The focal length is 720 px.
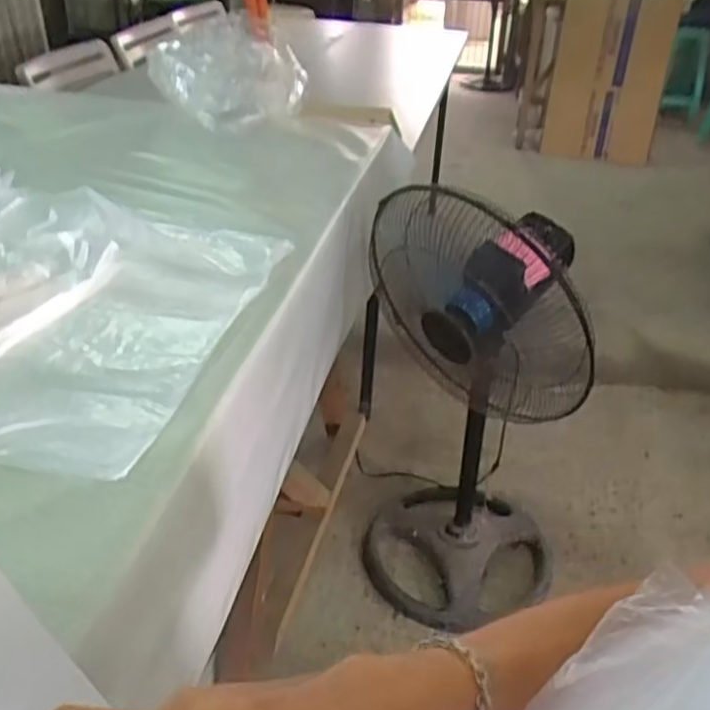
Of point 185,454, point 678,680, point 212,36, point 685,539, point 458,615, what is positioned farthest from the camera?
point 685,539

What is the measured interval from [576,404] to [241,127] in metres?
0.665

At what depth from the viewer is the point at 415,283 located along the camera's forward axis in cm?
102.6

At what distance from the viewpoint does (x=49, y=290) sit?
2.309 feet

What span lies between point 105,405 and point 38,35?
1.956m

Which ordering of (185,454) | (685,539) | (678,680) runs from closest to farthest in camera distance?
1. (678,680)
2. (185,454)
3. (685,539)

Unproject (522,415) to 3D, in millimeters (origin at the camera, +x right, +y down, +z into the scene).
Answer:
(257, 93, 1087)

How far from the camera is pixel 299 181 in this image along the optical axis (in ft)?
3.766

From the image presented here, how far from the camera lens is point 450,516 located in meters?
1.435

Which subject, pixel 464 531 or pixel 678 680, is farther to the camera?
pixel 464 531

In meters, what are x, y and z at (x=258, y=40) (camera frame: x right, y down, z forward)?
(-0.154, -0.506, 1.180)

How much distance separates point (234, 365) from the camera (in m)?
0.650

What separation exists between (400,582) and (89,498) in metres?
0.993

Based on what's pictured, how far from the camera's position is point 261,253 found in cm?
79.4

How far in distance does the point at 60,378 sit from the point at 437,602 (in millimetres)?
929

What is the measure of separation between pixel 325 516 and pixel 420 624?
0.268m

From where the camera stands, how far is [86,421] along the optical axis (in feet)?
1.842

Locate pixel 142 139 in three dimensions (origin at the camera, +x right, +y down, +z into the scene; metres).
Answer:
(-0.349, -0.354, 1.208)

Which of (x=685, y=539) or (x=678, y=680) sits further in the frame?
(x=685, y=539)

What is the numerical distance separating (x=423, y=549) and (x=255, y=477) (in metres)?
0.816

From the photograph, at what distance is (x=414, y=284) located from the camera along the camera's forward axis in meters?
1.028

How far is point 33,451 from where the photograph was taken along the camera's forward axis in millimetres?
527

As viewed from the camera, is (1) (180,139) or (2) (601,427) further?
(2) (601,427)
